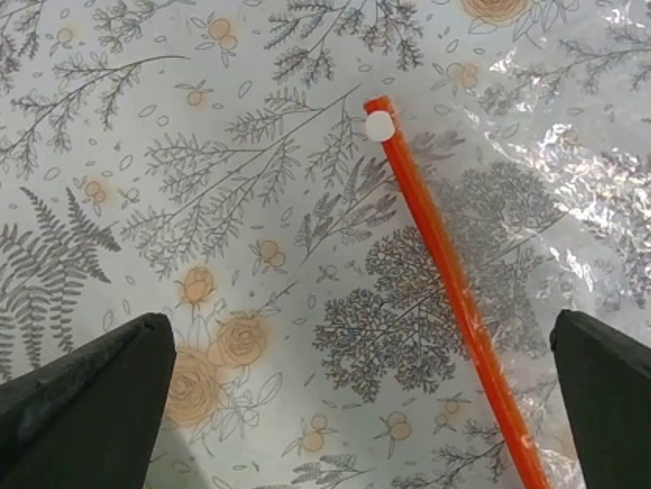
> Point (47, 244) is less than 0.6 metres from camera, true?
yes
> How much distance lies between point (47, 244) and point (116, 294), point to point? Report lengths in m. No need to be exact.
around 0.05 metres
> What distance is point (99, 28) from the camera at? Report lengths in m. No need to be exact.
around 0.40 metres
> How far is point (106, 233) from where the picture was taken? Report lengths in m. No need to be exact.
around 0.39 metres
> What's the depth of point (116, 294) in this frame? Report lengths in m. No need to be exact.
around 0.39 metres
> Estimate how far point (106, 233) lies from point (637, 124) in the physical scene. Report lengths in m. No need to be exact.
around 0.30 metres
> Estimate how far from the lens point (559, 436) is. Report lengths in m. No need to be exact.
around 0.35 metres
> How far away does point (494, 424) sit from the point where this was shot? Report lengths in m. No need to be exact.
around 0.35 metres
